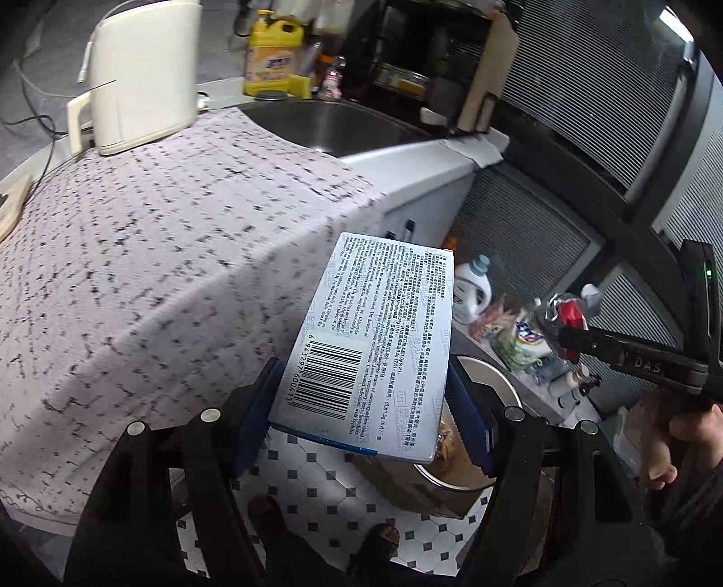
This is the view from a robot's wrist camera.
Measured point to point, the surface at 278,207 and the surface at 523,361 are thirty-four inches apart.
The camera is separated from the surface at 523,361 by thirty-one inches.
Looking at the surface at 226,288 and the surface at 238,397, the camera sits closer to the surface at 238,397.
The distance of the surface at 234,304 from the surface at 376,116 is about twenty-two inches.
